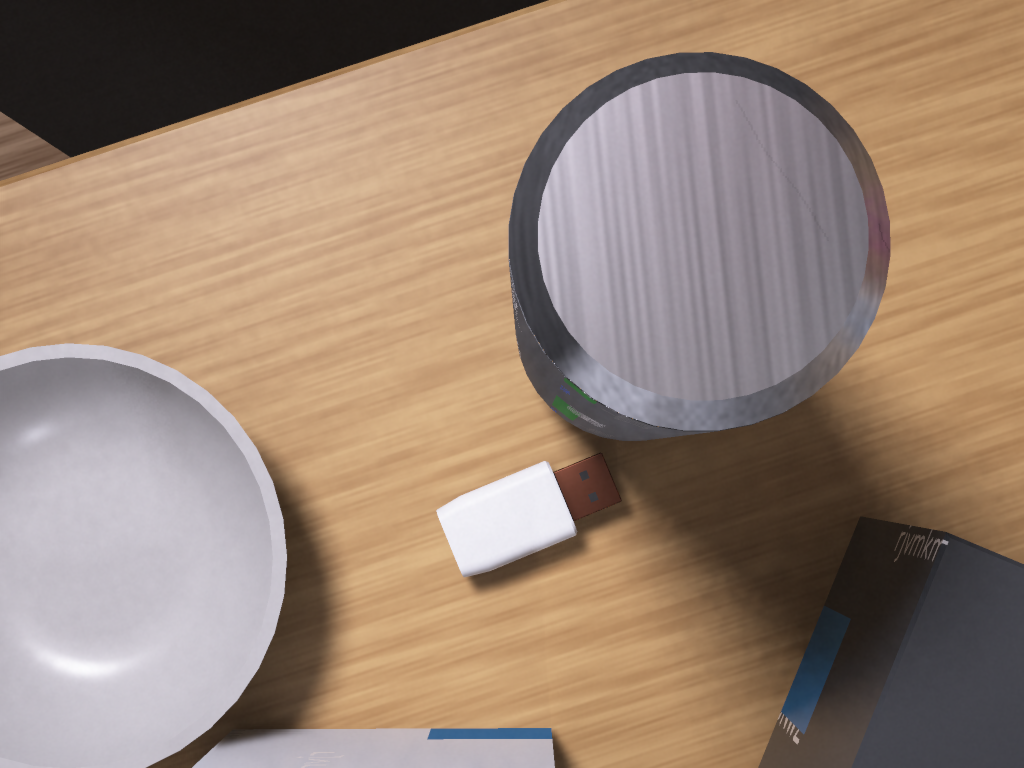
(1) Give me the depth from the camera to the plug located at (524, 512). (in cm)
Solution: 31.0 cm.
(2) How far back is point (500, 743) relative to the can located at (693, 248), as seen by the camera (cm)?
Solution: 11.2 cm.
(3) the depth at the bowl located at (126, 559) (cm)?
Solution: 31.6 cm.
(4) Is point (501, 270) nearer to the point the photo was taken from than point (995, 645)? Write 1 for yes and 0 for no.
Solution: 0
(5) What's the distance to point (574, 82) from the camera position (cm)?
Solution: 32.5 cm.
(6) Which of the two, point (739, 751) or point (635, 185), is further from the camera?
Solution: Point (739, 751).
